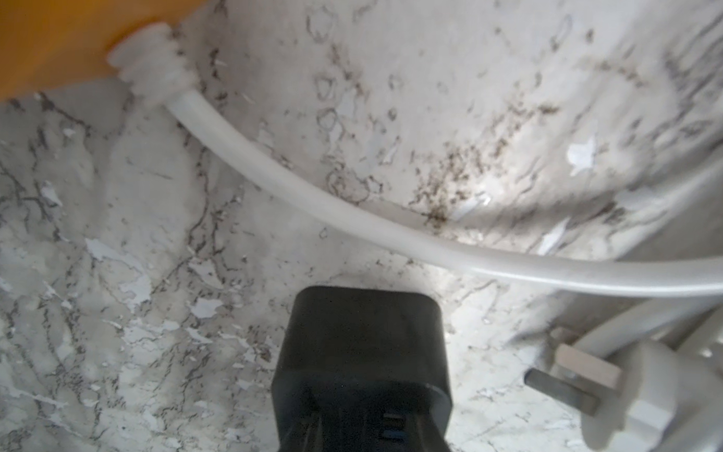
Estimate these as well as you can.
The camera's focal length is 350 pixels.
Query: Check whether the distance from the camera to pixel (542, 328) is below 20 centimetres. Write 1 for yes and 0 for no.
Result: 1
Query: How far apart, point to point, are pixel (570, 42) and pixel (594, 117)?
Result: 1.7 centimetres
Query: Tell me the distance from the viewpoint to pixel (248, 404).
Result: 14.6 centimetres
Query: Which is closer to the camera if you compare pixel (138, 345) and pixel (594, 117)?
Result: Pixel (594, 117)
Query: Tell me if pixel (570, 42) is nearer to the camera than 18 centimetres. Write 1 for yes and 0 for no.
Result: 1
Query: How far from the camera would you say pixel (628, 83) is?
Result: 7.9 centimetres
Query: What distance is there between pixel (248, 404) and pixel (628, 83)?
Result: 16.1 centimetres
